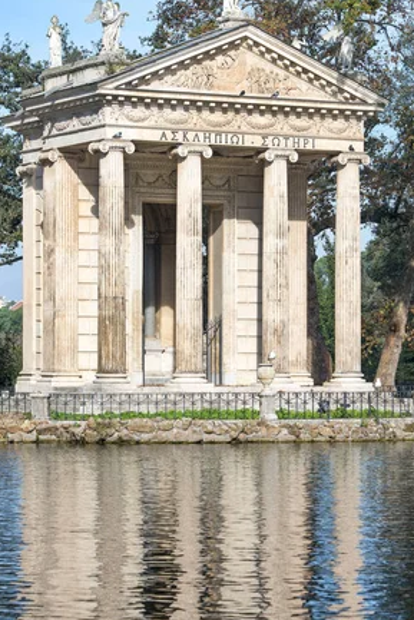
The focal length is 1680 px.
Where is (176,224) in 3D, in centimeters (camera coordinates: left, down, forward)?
(103, -294, 5741)

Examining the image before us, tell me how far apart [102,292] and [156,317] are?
7187 mm

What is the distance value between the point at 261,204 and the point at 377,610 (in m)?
42.5

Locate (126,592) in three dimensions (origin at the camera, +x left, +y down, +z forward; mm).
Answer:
(980, 3446, 20429)

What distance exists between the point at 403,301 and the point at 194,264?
1404 cm

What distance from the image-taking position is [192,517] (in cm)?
2802

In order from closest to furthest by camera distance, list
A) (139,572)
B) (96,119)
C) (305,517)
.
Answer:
(139,572) → (305,517) → (96,119)

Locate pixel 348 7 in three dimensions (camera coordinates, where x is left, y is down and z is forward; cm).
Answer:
(-508, -1082, 6014)

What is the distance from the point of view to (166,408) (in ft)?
173

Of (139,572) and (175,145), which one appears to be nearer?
(139,572)

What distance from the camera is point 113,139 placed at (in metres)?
54.8

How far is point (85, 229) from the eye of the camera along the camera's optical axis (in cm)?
5844

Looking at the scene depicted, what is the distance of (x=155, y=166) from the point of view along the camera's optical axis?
59.6m

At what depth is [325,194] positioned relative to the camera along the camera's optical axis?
70.9 m

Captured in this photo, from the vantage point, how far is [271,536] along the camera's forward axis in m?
25.7

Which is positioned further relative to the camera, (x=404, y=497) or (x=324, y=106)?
(x=324, y=106)

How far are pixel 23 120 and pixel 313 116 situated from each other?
34.3ft

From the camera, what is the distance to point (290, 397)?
55.6 m

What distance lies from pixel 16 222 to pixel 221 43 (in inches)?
1026

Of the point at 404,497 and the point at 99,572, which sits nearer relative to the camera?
the point at 99,572

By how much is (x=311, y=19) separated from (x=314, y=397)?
20.5 m

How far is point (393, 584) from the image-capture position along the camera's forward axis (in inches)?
828

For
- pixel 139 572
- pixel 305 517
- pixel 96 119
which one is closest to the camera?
pixel 139 572
